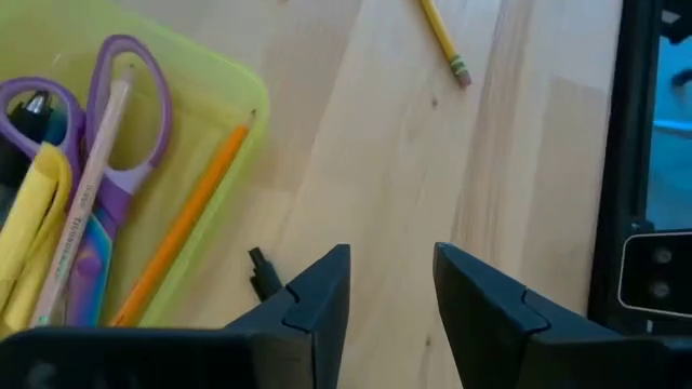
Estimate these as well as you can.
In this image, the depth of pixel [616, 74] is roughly 10.0 inches.
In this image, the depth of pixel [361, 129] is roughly 8.5 inches.
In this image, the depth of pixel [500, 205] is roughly 8.5 inches.
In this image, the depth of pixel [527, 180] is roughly 8.8 inches.
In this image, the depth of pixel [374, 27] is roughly 9.2 inches.
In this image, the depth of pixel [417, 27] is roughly 9.4 inches.
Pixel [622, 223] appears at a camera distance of 8.6 inches.
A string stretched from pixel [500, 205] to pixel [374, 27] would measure 5.6 inches.
